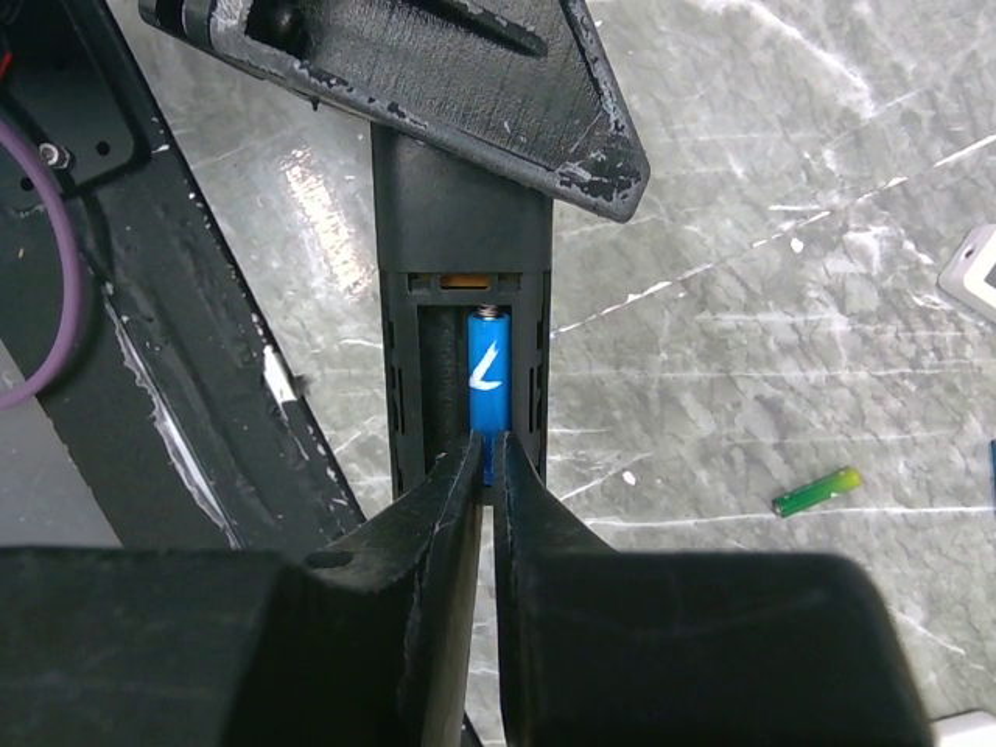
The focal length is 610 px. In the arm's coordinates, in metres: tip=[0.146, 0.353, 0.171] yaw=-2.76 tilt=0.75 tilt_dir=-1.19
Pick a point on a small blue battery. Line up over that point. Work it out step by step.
Small blue battery: at (489, 327)
Spot straight below the gripper: (501, 368)
Error right in the picture ~ 0.001 m
Error up in the picture ~ 0.029 m
Picture right, in the arm's axes = (cos(yaw), sin(yaw)) = (cos(-2.76), sin(-2.76)) = (-0.928, -0.372)
Picture up, in the arm's axes = (-sin(yaw), cos(yaw)) = (0.372, -0.928)
Move = error right * picture right + error up * picture up = 0.001 * (-0.928, -0.372) + 0.029 * (0.372, -0.928) = (0.010, -0.027) m
Target = tip + move = (0.146, 0.353) + (0.010, -0.027) = (0.156, 0.326) m
Length of the move = sqrt(0.010**2 + (-0.027)**2) = 0.029 m
Lined up to begin with (within 0.02 m)? 0.029 >= 0.02, so no
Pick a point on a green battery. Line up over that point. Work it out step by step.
Green battery: at (842, 481)
Spot straight below the gripper: (501, 368)
Error right in the picture ~ 0.174 m
Error up in the picture ~ -0.058 m
Picture right, in the arm's axes = (cos(yaw), sin(yaw)) = (cos(-2.76), sin(-2.76)) = (-0.928, -0.372)
Picture up, in the arm's axes = (-sin(yaw), cos(yaw)) = (0.372, -0.928)
Move = error right * picture right + error up * picture up = 0.174 * (-0.928, -0.372) + (-0.058) * (0.372, -0.928) = (-0.183, -0.011) m
Target = tip + move = (0.146, 0.353) + (-0.183, -0.011) = (-0.037, 0.342) m
Length of the move = sqrt((-0.183)**2 + (-0.011)**2) = 0.183 m
Lined up to begin with (within 0.02 m)? 0.183 >= 0.02, so no
